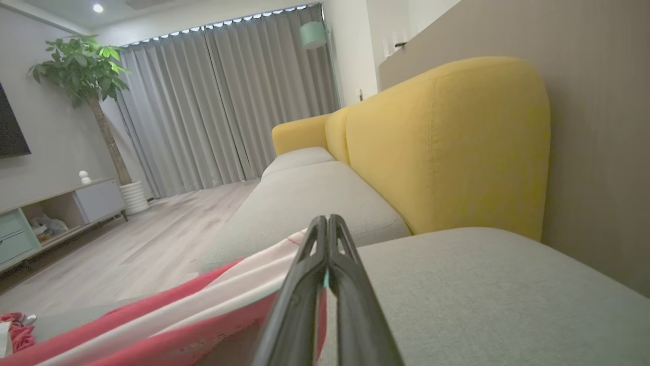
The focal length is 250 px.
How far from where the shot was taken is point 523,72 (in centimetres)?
50.0

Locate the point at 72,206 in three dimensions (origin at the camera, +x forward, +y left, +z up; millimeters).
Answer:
(2137, 2244, -22)

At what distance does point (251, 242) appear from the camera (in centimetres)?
64.3

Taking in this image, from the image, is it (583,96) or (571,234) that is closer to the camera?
(583,96)

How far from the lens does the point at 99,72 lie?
8.389 ft

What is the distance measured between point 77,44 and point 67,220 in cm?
181.6

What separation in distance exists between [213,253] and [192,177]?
346.7 centimetres

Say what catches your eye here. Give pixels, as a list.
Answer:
- garment (167,321)

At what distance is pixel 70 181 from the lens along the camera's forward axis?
2433mm

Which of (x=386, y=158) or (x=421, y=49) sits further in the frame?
(x=421, y=49)

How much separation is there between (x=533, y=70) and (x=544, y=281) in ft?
1.50

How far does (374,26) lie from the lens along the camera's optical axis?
62.81 inches

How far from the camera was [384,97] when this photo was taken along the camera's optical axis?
33.09 inches

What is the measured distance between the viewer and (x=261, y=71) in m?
3.37

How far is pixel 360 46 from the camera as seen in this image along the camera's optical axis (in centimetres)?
190.3

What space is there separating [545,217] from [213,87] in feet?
12.49

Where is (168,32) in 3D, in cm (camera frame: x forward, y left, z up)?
(311.1, 200.9, 218.7)

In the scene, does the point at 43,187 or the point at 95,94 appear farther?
the point at 95,94
